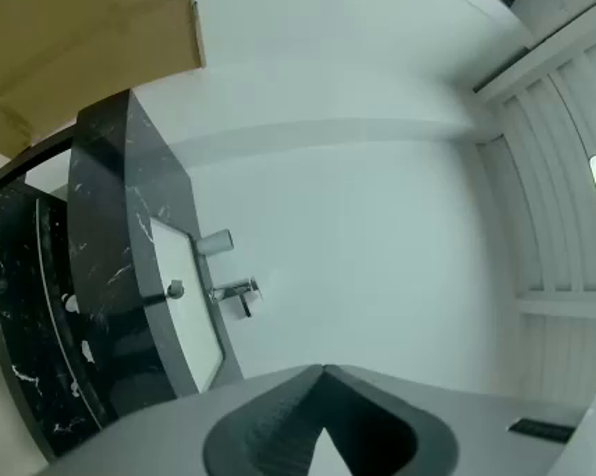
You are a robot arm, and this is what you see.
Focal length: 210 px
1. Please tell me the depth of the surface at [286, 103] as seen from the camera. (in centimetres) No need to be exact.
Somewhere near 84 centimetres.
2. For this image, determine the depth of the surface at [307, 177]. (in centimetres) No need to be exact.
Depth: 102 centimetres.
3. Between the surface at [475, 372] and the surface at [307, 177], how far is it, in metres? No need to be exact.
It comes to 1.76 metres.
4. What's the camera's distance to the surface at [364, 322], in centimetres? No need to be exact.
Approximately 94 centimetres.
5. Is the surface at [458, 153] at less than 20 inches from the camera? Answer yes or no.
No
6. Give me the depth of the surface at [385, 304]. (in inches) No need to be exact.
Depth: 39 inches.
